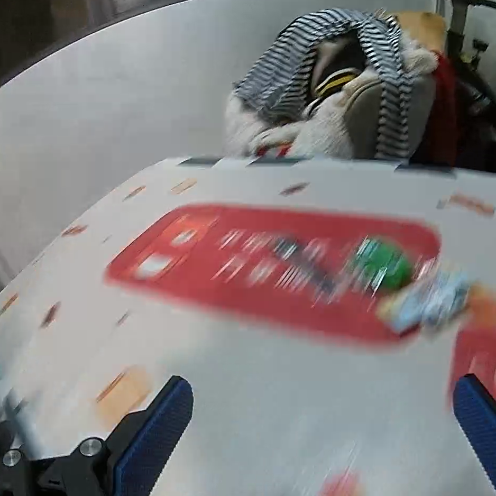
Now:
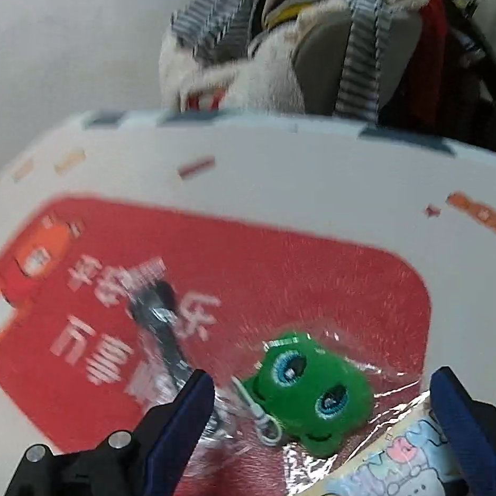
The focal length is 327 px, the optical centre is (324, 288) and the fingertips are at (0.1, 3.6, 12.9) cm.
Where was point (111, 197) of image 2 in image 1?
[237, 203]
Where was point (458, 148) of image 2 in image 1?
[460, 172]
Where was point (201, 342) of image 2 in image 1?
[320, 260]
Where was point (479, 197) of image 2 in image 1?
[470, 195]
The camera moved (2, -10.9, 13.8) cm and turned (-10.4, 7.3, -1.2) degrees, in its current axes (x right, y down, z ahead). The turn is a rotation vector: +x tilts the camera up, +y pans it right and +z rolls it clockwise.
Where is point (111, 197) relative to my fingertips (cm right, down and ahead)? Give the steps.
Match in image 1: (237, 203)
Lens distortion: too large to triangulate
Depth ≈ 23.5 cm
Right of the camera ≈ -18.8 cm
Down from the camera ≈ -8.1 cm
From the fingertips = (right, down, depth) − fingertips = (-18.8, -8.1, 23.5) − (0.1, 3.6, 12.9) = (-18.9, -11.7, 10.6) cm
Is that point where the fingertips would close? no
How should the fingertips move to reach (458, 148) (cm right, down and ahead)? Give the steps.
Match in image 1: (460, 172)
Lens distortion: large, but it has little effect on this depth
Without the rotation = (460, 172) rotated by (10.4, -7.3, 1.2) degrees = (425, 110)
Disparity in y = 110 − 148 = -38 px
Pixels from centre = 110 − 288 = -178 px
Depth = (focal length × move down − pixels from centre × move ahead) / disparity = (327 × (-10.9) − (-178) × 13.8) / (-38) = (-3564.3 − (-2456.4)) / (-38) = -1107.9 / (-38) = 29.2 cm
Right of the camera ≈ 13.7 cm
Down from the camera ≈ -14.3 cm
From the fingertips = (right, down, depth) − fingertips = (13.7, -14.3, 29.2) − (0.1, 3.6, 12.9) = (13.6, -17.9, 16.3) cm
Is that point where the fingertips would close? no
